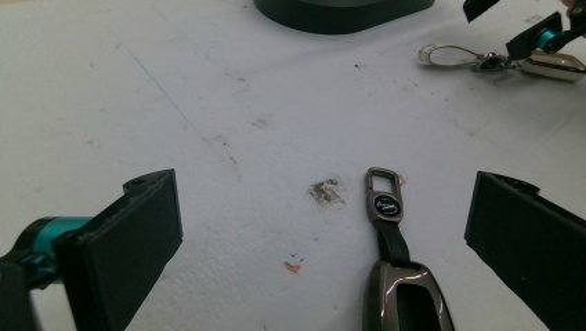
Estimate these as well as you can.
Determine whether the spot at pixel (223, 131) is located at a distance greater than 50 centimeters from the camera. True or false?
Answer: false
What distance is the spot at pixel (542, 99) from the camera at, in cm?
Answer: The range from the camera to the spot at pixel (542, 99) is 30 centimeters.
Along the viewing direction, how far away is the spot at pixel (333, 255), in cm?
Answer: The spot at pixel (333, 255) appears at a camera distance of 17 centimeters.
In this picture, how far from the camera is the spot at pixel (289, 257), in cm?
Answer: The spot at pixel (289, 257) has a depth from the camera of 16 centimeters.
